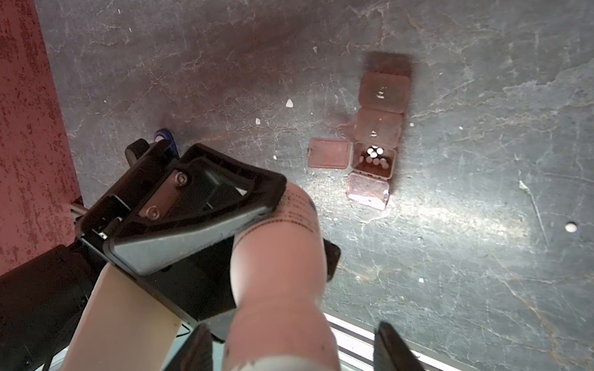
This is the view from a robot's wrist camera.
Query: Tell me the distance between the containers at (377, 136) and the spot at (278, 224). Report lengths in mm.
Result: 190mm.
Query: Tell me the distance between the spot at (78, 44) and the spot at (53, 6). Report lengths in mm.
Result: 78mm.
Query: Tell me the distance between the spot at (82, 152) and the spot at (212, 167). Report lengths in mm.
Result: 569mm.
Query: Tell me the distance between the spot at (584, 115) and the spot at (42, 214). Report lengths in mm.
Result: 849mm.
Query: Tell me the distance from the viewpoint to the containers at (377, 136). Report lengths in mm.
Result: 276mm.
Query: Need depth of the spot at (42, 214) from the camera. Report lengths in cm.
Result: 64.5cm.
